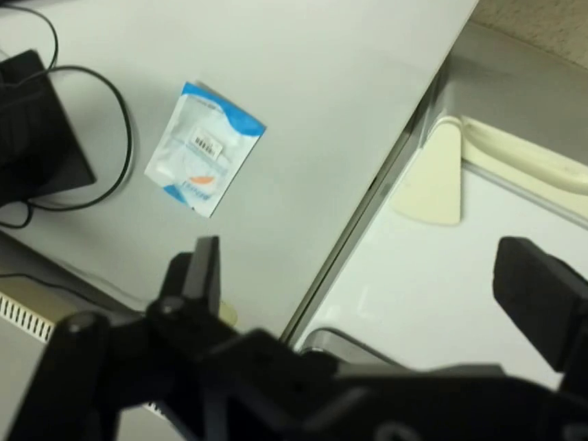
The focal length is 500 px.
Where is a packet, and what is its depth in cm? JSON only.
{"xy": [206, 149], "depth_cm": 84.3}
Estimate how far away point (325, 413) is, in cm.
7.7
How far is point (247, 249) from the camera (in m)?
0.877
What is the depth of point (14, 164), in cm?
96.8
